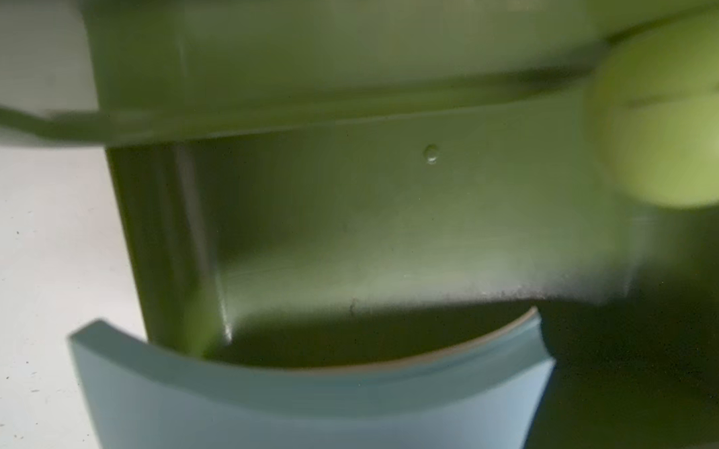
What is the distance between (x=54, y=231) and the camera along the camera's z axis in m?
0.22

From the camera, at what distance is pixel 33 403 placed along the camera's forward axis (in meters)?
0.22

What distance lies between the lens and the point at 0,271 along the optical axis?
0.22 m

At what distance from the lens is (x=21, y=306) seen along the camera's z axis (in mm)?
222

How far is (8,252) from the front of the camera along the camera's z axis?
220 millimetres

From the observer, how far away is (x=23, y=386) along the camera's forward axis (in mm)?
223

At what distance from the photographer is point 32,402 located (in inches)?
8.84

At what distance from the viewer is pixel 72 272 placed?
0.23 metres
